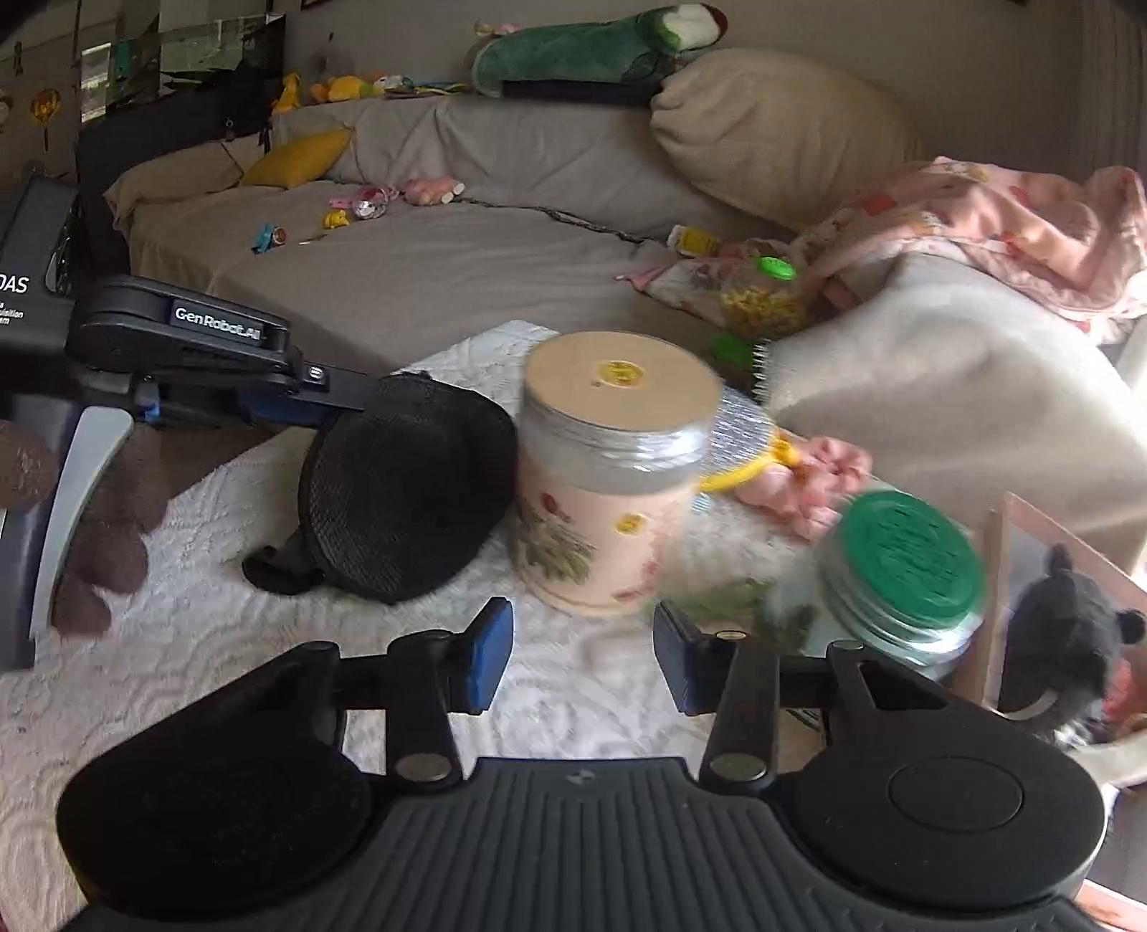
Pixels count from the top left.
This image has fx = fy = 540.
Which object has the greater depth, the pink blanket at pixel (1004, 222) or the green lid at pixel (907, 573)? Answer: pink blanket
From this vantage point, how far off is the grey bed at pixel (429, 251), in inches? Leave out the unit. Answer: 30
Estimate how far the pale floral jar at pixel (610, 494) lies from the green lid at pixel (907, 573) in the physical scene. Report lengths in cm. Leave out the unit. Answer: 11
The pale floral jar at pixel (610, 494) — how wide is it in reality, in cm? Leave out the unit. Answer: 7
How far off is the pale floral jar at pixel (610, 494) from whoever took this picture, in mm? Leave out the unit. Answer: 180
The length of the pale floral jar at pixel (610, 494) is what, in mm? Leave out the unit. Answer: 118
